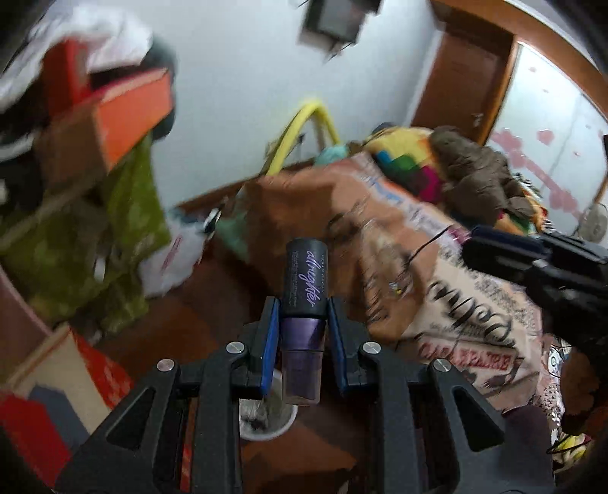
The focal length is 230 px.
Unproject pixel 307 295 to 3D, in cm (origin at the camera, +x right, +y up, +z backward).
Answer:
(0.2, -2.5, -11.3)

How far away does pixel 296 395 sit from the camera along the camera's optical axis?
0.318 ft

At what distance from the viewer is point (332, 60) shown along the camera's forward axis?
3.557ft

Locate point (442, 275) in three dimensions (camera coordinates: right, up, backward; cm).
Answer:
(29.3, -6.5, -43.0)

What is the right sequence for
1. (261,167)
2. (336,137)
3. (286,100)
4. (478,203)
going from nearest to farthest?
(478,203) < (286,100) < (261,167) < (336,137)

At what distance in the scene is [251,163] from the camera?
121.6 centimetres

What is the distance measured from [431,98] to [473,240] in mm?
3179

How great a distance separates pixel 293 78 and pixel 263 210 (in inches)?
37.11

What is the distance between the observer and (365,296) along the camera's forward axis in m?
0.415

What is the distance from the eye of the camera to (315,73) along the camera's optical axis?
3.578 ft

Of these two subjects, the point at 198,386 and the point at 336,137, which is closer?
the point at 198,386

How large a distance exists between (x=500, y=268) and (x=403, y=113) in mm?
3091

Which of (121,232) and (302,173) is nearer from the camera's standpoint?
(121,232)

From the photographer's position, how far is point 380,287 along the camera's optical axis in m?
0.425

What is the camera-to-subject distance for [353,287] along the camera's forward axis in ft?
1.376

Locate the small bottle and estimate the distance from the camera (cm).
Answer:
(303, 304), 11.1 cm

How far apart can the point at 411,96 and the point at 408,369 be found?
10.448ft

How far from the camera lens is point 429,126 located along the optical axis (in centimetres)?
242.2
